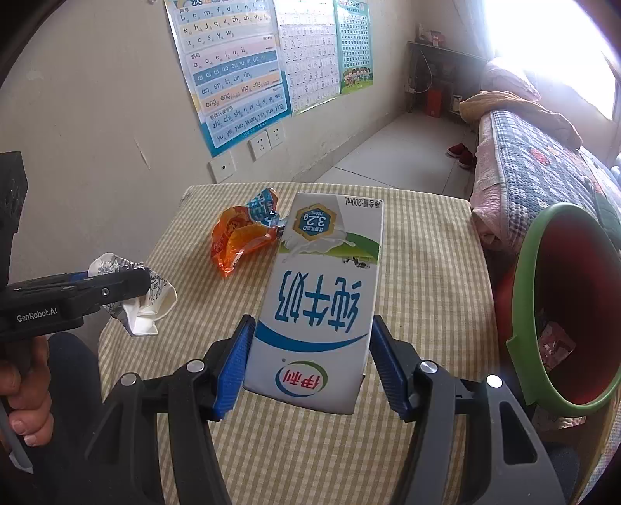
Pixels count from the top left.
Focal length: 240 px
### Give me the depth of pixel (466,378).
[A] 0.11 m [B] 0.56 m [C] 0.19 m [D] 0.33 m
[C]

### is pixel (226,232) more distant from the lens than pixel (461,189)
[A] No [B] Yes
[A]

### Find out if pixel (275,298) is farther than 0.2 m from the camera
[A] No [B] Yes
[A]

